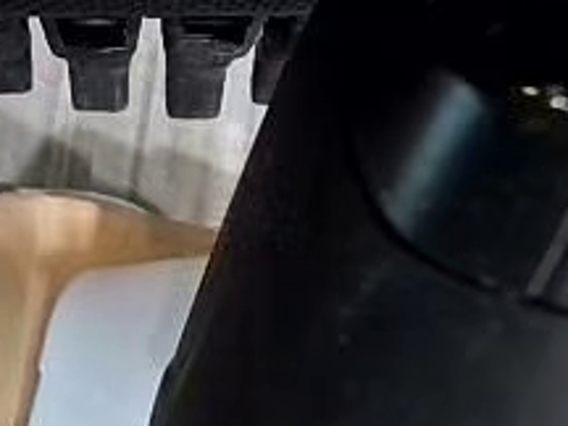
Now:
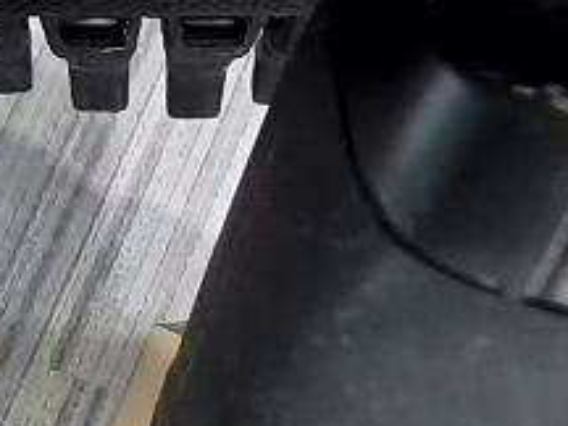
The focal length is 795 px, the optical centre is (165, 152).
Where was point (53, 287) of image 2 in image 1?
out of view
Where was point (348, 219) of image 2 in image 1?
on the gripper
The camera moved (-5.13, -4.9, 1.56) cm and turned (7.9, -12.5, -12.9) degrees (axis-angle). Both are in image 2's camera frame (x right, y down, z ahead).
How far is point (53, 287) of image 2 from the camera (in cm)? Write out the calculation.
Match in image 1: out of view, so can't triangulate
Estimated depth ≈ 60.5 cm
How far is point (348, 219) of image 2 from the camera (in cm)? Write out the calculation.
Match in image 1: it moves with the camera, so can't triangulate
Estimated depth ≈ 6.8 cm
